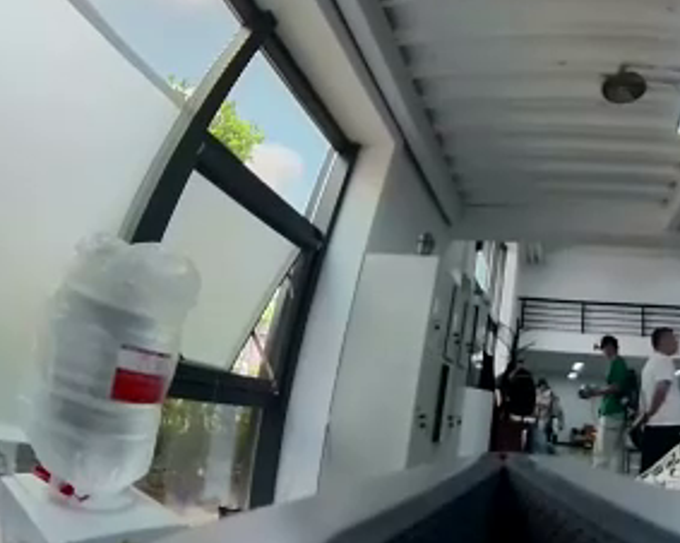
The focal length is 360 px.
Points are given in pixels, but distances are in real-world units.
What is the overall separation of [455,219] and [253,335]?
196.2 centimetres

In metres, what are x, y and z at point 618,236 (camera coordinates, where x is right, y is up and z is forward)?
(2.110, 0.299, 2.228)

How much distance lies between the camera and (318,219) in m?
2.137

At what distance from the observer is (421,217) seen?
259.1cm

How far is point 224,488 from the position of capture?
1.711m

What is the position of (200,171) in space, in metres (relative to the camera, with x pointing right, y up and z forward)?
(-0.555, 0.377, 1.491)

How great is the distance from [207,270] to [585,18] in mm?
1986

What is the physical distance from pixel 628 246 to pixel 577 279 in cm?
113.4

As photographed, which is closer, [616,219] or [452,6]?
[452,6]

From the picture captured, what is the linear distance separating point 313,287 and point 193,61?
3.841 feet

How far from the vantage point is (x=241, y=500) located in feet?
5.708

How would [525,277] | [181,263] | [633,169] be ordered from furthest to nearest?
[525,277] → [633,169] → [181,263]

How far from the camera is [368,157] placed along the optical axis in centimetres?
220.2

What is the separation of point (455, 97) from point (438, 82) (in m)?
0.140

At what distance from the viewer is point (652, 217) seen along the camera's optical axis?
206.3cm

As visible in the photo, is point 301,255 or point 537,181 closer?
point 301,255

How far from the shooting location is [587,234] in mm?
2375

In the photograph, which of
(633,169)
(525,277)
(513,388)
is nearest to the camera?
(633,169)

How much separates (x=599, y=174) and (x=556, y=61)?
40.60 inches

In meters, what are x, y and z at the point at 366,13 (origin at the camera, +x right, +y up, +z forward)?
(0.030, 1.182, 1.534)

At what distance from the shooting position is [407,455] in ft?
4.765

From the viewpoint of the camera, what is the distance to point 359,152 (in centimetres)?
225.7
